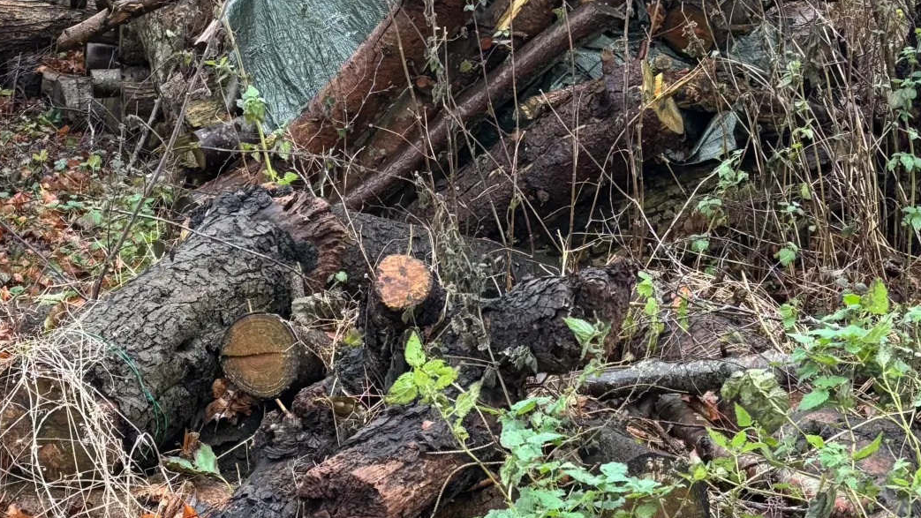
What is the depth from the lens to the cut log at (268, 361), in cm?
334.6
